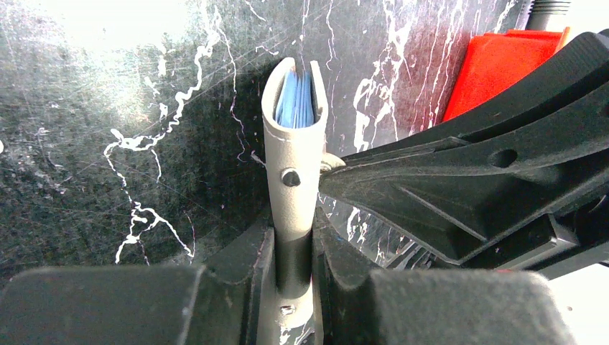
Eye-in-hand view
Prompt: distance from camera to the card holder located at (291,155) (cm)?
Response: ~9 cm.

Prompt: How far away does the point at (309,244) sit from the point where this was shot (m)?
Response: ~0.11 m.

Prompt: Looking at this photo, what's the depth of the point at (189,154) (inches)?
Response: ~5 in.

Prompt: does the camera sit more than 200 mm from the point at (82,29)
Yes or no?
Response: No.

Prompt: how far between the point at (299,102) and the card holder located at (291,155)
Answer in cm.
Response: ~3 cm.

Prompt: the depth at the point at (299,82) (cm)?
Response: ~12 cm.

